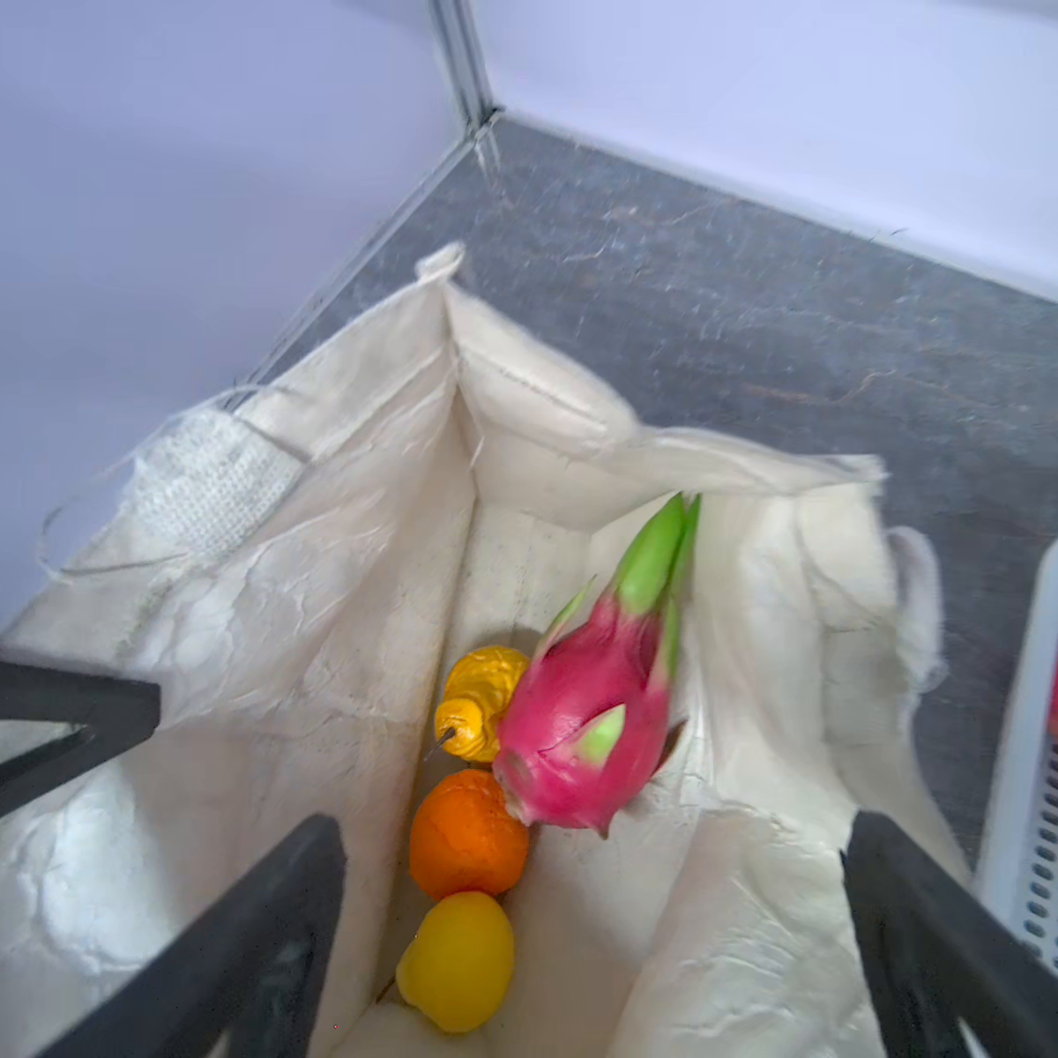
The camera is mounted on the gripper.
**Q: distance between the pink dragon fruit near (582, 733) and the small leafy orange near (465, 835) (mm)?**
Somewhere around 102 millimeters.

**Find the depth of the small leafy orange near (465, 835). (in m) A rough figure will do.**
0.33 meters, roughly.

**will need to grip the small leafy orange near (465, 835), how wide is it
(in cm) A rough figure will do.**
Maybe 7 centimeters.

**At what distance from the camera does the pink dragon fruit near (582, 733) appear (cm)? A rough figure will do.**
Looks like 29 centimeters.

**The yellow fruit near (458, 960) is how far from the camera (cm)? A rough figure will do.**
Depth: 30 centimeters.

